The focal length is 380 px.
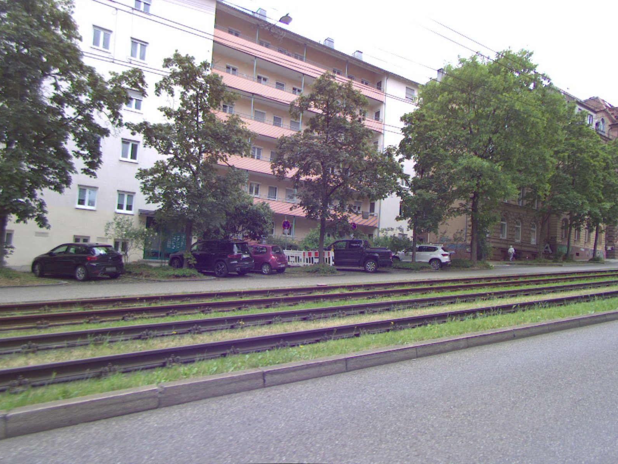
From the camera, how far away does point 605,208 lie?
38.2 meters

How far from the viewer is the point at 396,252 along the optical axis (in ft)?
86.5

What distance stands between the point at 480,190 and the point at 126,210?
23265 millimetres

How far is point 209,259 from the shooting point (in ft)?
56.5

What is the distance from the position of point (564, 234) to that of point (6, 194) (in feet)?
175

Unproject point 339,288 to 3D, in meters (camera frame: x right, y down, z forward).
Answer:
(0.88, 1.62, 11.40)

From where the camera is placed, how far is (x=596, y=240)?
170 feet

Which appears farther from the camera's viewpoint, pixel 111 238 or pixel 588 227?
pixel 588 227

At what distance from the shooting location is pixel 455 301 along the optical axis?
9423 millimetres

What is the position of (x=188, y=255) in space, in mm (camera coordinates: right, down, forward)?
(-5304, 1001, 16429)

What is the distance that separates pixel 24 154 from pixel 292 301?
37.8 ft

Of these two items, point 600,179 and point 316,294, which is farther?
point 600,179

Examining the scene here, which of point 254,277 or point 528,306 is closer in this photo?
point 528,306

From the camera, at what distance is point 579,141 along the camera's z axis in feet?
110

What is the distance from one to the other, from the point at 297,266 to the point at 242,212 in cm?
545

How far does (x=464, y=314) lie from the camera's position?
715 centimetres

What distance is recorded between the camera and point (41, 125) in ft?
43.4

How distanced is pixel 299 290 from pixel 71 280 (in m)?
8.63

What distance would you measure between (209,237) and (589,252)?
42.7m

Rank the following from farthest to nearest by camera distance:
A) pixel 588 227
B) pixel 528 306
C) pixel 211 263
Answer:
pixel 588 227, pixel 211 263, pixel 528 306

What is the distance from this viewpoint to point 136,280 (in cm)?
1404

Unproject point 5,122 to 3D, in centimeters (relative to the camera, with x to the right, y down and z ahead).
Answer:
(-1005, -347, 1209)

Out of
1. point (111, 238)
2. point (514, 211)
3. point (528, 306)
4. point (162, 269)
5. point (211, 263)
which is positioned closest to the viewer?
point (528, 306)
